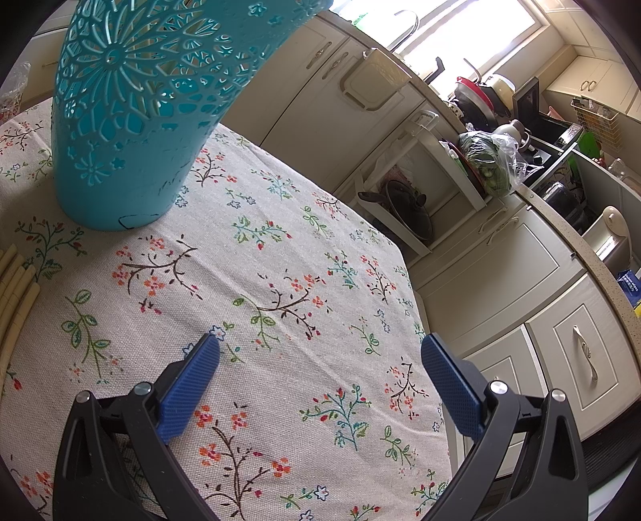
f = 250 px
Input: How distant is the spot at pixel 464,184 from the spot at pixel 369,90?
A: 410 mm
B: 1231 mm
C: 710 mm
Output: A
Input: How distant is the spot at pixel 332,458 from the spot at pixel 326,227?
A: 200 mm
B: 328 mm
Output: A
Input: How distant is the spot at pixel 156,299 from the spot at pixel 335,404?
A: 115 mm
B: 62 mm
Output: A
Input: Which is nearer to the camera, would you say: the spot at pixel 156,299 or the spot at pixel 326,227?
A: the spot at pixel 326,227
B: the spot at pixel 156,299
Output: B
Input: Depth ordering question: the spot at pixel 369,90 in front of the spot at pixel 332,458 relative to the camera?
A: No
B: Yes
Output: A
